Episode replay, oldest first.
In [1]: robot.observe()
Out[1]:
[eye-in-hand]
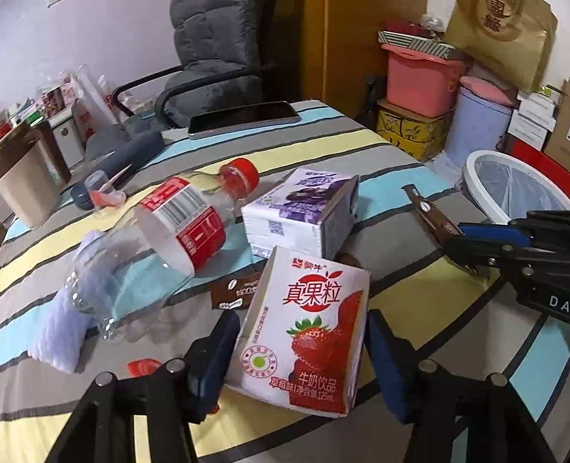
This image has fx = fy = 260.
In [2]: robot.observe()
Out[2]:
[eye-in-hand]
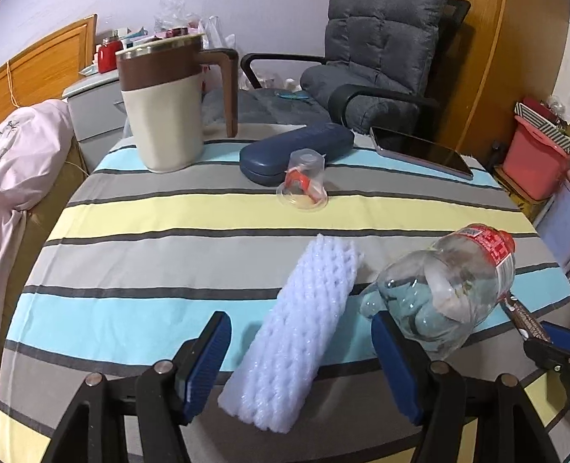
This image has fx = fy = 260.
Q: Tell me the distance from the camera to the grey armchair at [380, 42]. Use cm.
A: 42.5
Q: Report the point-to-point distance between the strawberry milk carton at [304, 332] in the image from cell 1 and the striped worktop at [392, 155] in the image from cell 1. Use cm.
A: 24.0
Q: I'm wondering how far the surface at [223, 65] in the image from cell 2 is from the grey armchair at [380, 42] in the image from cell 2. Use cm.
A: 44.0
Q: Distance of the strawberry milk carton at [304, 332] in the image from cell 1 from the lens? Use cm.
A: 10.0
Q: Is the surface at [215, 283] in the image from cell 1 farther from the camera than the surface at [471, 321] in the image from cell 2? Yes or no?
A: Yes
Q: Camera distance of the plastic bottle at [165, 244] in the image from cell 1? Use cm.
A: 12.7
